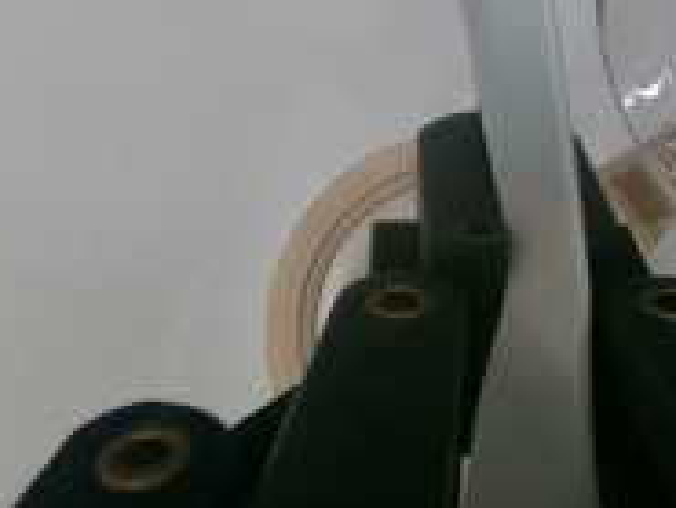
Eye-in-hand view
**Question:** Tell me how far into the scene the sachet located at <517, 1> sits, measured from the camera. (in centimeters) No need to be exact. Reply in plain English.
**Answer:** 9 cm from the camera.

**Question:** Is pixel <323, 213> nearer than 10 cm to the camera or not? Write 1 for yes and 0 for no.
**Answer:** 0

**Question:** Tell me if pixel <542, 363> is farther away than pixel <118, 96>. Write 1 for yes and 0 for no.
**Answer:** 0

